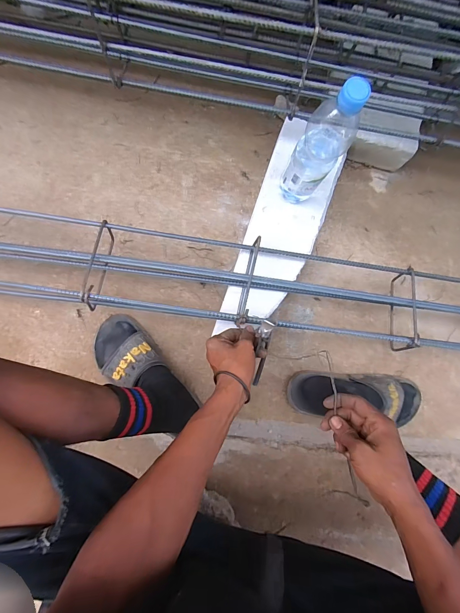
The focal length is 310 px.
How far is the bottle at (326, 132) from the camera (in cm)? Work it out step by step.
Endpoints: (359, 76), (295, 204)
Physical size ≈ 21.6 cm
Size in pixels = √((359 − 295)² + (204 − 76)²) = 143 px
Distance = focal length × physical size / size in pixels = 310 × 21.6 / 143 = 46.8 cm
